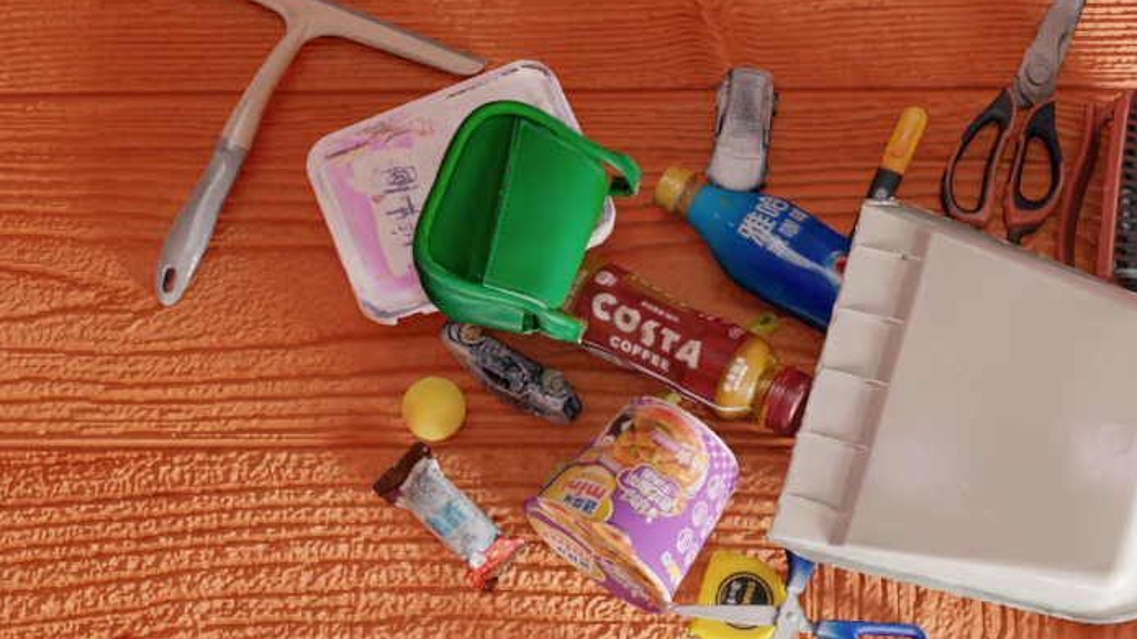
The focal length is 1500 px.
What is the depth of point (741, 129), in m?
0.990
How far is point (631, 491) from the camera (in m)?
0.864
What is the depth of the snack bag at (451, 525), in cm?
94.8
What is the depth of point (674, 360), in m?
0.912
